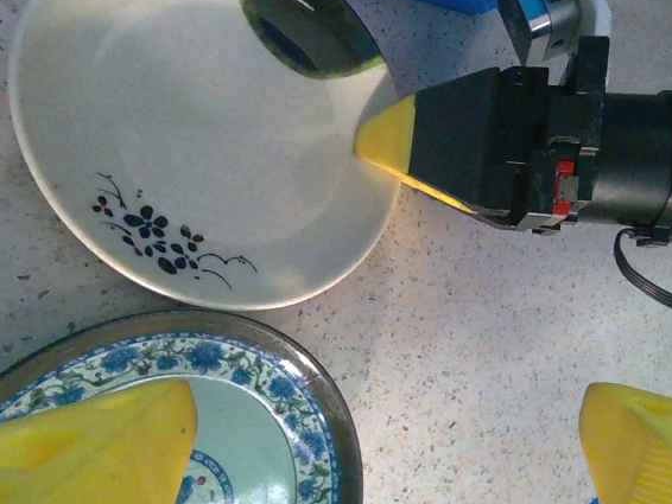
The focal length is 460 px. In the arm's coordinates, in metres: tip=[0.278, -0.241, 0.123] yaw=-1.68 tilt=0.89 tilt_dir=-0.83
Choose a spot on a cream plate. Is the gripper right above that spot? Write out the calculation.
Cream plate: pixel (202, 120)
Spot straight below the gripper: (214, 360)
Offset right in the picture ≈ -0.008 m
Offset up in the picture ≈ 0.095 m
Picture right, in the arm's axes = (cos(yaw), sin(yaw)) = (cos(-1.68), sin(-1.68)) = (-0.109, -0.994)
Picture up, in the arm's axes = (-sin(yaw), cos(yaw)) = (0.994, -0.109)
Move = offset right × picture right + offset up × picture up = -0.008 × (-0.109, -0.994) + 0.095 × (0.994, -0.109) = (0.095, -0.002) m
New position = tip + move = (0.278, -0.241) + (0.095, -0.002) = (0.373, -0.243) m
Distance to move = √(0.095² + (-0.002)²) = 0.095 m
Lined up (within 0.02 m)? 0.095 ≥ 0.02, so no
